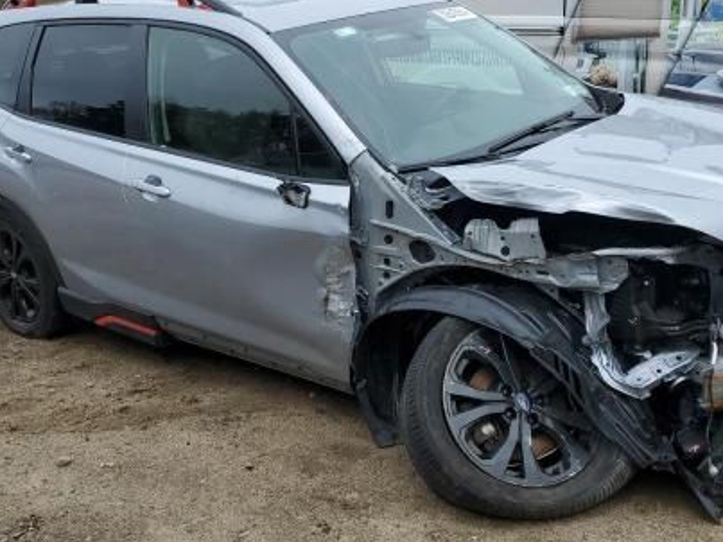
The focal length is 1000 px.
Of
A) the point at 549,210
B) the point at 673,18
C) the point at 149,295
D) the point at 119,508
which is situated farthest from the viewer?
the point at 673,18

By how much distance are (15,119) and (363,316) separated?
2352 millimetres

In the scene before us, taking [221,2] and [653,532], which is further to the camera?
[221,2]

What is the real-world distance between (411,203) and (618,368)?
86 cm

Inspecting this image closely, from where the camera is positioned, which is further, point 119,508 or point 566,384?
point 119,508

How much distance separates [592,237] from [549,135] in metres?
0.84

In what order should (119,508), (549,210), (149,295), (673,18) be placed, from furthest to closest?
(673,18), (149,295), (119,508), (549,210)

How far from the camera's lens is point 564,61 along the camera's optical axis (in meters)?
7.63

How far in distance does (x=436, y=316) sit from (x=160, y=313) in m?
1.49

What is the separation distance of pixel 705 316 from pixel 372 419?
48.5 inches

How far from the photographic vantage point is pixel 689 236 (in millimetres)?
2956

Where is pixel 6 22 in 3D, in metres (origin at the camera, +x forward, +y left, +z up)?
(5.15, 1.82, 1.28)

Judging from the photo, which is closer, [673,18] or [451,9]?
[451,9]

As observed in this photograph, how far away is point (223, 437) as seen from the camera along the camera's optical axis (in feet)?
13.4

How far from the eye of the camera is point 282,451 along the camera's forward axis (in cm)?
391

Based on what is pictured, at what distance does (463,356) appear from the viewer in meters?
3.25

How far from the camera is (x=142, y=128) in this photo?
4.27 m

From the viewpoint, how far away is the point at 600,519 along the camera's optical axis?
322 cm

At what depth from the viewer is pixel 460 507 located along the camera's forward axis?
3285 millimetres

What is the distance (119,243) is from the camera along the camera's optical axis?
4.38m

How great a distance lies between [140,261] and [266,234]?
830mm

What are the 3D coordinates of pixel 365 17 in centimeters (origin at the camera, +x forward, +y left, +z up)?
(421, -2, 108)

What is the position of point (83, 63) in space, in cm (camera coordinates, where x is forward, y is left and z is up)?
(461, 128, 95)
